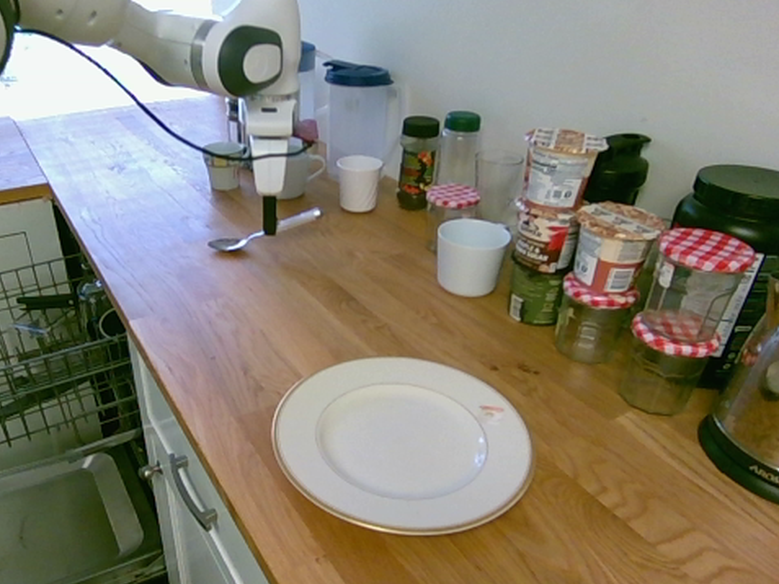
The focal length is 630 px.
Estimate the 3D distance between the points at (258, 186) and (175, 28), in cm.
22.1
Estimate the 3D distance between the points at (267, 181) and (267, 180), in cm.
0.2
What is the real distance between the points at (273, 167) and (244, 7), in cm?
19.8
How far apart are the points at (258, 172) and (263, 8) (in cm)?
20.1
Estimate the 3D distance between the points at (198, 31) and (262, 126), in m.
0.14
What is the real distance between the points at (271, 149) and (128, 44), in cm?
21.7
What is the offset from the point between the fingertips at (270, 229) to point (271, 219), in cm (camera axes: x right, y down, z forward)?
0.4, -1.2, -2.4
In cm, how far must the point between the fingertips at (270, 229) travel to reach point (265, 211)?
4.1
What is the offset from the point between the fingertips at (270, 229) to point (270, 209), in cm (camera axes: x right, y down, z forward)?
0.2, -2.5, -3.6
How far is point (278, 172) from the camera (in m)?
0.86
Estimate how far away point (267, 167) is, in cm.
85.9
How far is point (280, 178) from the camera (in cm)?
86.7
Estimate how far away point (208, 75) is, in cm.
78.0
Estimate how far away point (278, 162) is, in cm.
85.7
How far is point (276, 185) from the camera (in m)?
0.87
